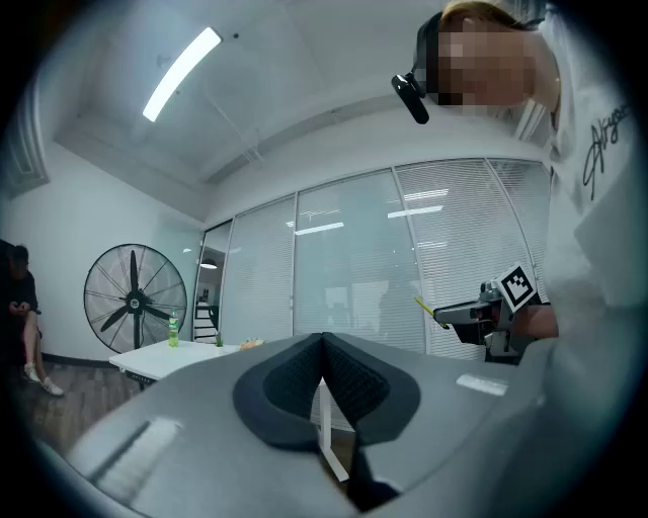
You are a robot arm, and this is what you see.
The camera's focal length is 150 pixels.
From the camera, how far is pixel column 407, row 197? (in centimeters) 129.0 cm
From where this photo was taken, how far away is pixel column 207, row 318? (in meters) 2.053 m
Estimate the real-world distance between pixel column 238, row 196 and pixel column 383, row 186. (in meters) 2.285 m
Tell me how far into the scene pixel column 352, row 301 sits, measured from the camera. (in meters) 1.201 m
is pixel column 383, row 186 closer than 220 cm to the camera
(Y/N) Y
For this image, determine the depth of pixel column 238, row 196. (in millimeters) 2311 mm
